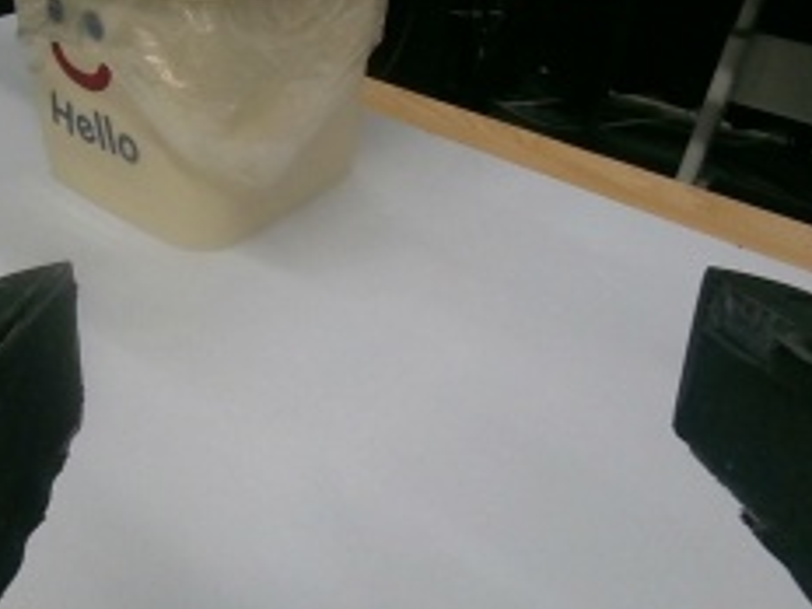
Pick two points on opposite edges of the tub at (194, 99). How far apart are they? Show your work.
Real span ≈ 17.5 cm
Opposite edges: (29, 57), (369, 57)
Span in pixels = 369 − 29 = 340 px
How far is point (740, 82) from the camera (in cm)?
157.5
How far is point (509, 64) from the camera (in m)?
2.094
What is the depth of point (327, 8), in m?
0.363
